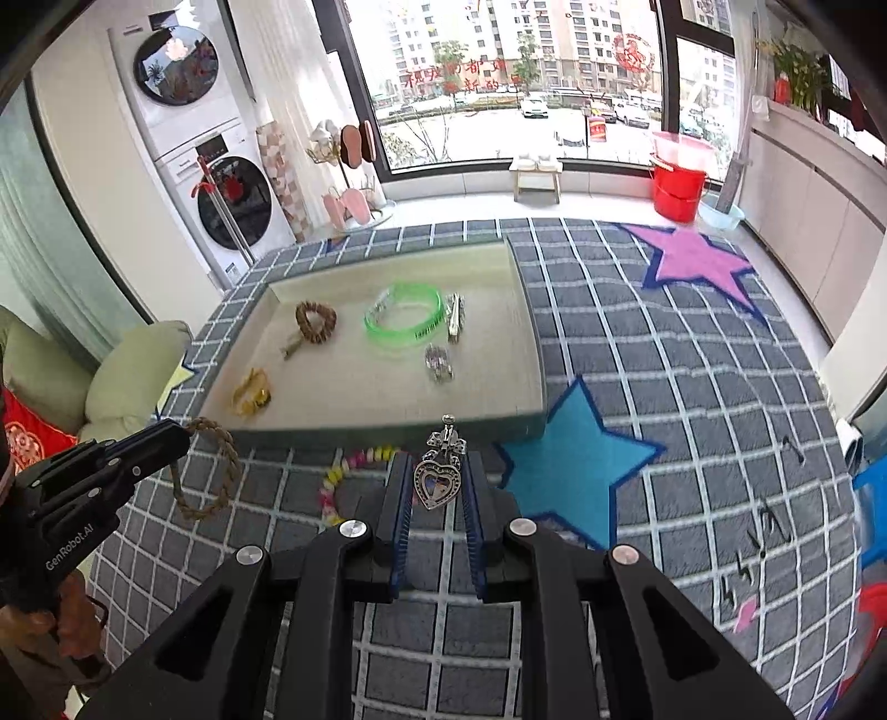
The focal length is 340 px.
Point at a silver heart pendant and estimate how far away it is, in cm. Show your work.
Position in the image: (436, 481)
Endpoints: (437, 462), (437, 507)
Apparent size = 507 − 462 = 45 px
Real size ≈ 1.7 cm
Distance = focal length × real size / apparent size = 340 × 1.7 / 45 = 12.8 cm
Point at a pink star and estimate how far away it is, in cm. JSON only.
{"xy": [688, 256], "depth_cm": 31.1}
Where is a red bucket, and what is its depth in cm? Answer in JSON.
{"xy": [679, 188], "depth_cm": 117.9}
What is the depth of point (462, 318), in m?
0.304
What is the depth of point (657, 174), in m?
1.258
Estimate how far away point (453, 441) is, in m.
0.134
